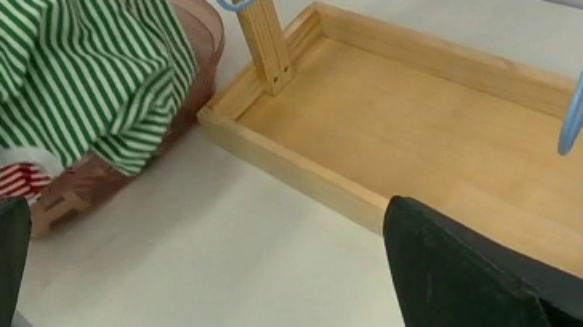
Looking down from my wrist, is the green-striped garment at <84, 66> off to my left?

yes

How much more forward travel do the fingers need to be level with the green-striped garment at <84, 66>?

Still 29.8cm.

